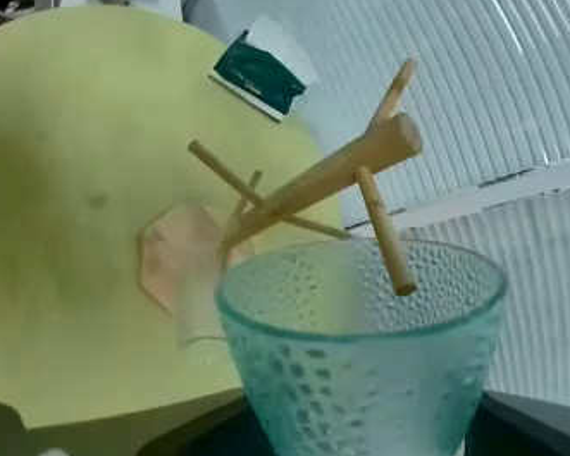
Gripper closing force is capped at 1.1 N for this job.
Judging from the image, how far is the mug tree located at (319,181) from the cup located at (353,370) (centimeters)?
11.1 centimetres.
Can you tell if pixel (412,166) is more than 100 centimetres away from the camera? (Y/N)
N.
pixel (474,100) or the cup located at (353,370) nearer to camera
The cup located at (353,370).
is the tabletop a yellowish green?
Yes, the tabletop is yellowish green.
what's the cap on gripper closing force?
1.1 N
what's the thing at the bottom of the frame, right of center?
a textured teal glass cup
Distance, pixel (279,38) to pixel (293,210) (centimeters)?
39.0 centimetres.
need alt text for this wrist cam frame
A teal textured glass held in front of a wooden peg stand on a round yellow-green table.
